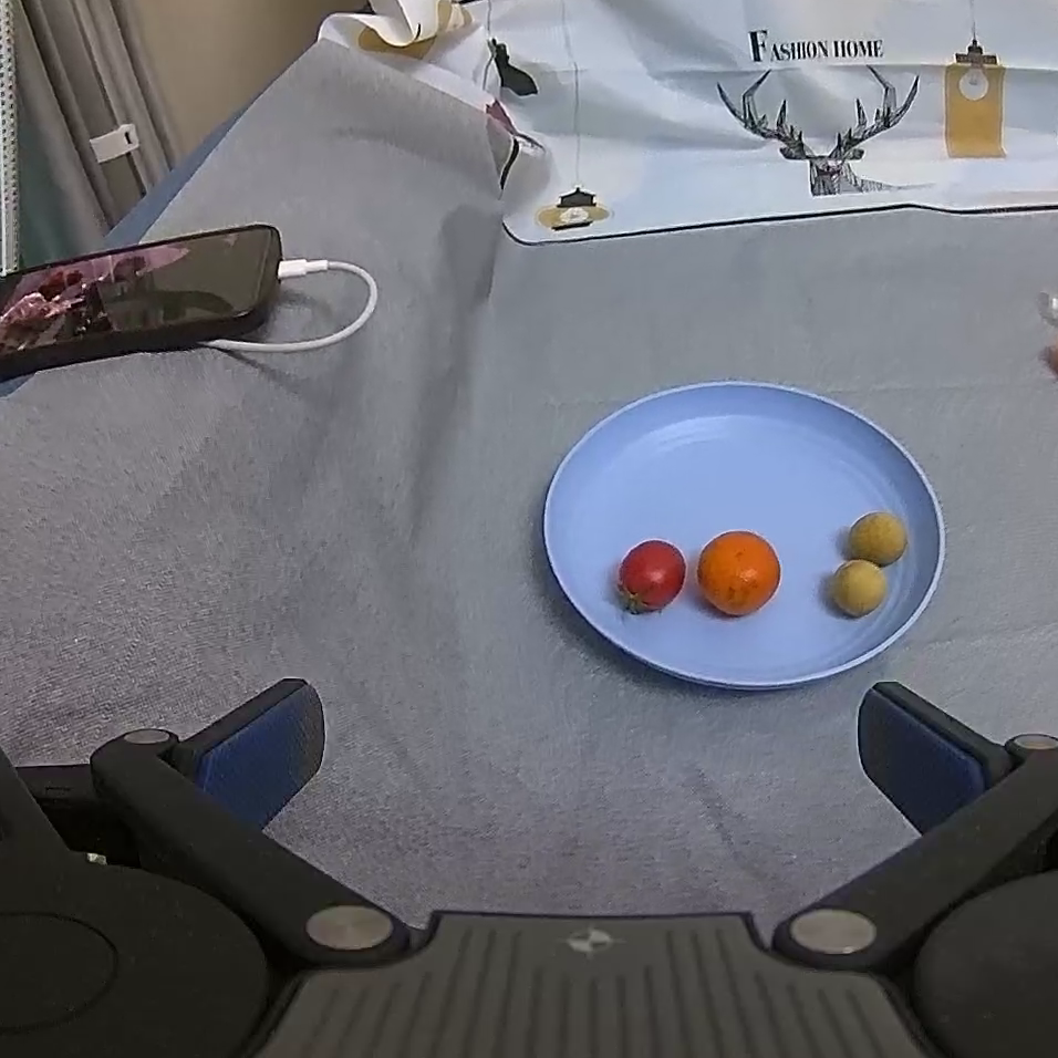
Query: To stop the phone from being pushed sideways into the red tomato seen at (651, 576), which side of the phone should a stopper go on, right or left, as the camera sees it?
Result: right
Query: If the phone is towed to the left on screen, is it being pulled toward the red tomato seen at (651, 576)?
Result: no
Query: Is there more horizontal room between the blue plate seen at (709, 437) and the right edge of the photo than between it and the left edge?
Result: no
